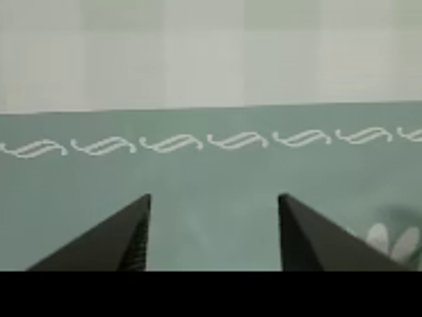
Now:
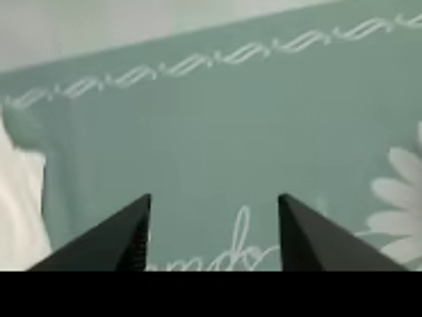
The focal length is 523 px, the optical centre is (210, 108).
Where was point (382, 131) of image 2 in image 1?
hidden
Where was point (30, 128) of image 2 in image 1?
out of view
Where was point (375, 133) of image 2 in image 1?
hidden
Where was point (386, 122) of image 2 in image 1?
hidden
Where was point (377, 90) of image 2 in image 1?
[309, 198]
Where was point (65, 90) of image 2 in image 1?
out of view
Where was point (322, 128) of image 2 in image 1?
[249, 230]
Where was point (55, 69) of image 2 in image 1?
out of view
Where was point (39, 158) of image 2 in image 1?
out of view
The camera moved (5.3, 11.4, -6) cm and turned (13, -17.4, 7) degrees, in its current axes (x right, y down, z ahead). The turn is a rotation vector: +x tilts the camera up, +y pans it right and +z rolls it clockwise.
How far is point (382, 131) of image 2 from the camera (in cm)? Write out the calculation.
Match in image 1: hidden, so can't triangulate
Depth by eye ≈ 31.4 cm
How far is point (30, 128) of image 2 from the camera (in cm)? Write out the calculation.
Match in image 1: out of view, so can't triangulate
Depth by eye ≈ 34.8 cm
